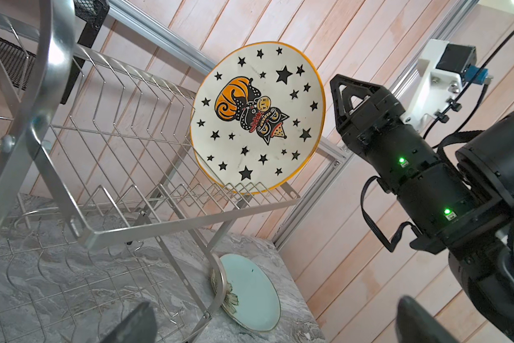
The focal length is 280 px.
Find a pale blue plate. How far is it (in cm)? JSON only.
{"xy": [254, 308], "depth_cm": 64.7}
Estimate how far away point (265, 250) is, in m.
0.871
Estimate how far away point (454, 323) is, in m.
0.616
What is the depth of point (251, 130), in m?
0.420
